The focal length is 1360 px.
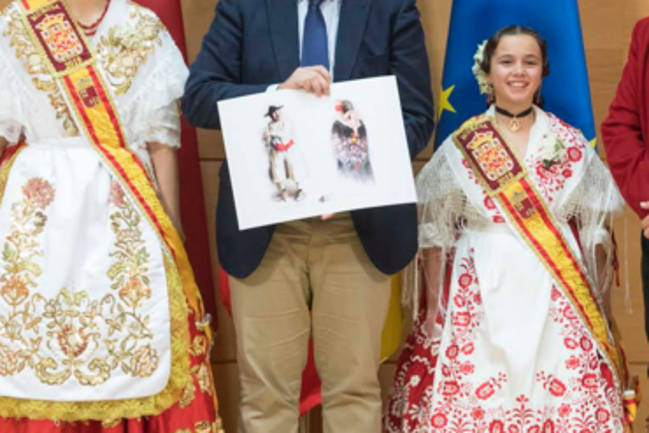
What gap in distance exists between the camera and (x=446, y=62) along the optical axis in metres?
3.52

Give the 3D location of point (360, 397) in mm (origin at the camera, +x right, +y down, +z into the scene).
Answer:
(83, 417, 3133)

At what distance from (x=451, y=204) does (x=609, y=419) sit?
2.03ft

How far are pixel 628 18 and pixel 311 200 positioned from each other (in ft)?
4.80

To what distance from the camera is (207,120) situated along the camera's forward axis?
303 cm

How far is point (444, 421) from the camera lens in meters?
3.14

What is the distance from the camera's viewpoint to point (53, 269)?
292cm

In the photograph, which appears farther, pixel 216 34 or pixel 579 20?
pixel 579 20

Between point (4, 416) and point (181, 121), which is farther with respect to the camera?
point (181, 121)

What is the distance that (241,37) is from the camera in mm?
3076

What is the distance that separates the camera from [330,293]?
3.08 meters

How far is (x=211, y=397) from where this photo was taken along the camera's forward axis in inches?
121

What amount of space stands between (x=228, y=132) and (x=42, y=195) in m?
0.44

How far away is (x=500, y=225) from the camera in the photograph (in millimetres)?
3197

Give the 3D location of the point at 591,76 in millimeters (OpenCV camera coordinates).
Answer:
(762, -400, 3891)

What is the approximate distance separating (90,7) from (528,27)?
1.10 m

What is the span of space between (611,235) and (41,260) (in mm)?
1356

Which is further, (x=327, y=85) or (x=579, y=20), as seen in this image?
(x=579, y=20)

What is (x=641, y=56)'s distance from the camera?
313 centimetres

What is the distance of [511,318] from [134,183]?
0.91 m

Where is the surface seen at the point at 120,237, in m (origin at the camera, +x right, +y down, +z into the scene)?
(-0.45, 0.05, 2.97)
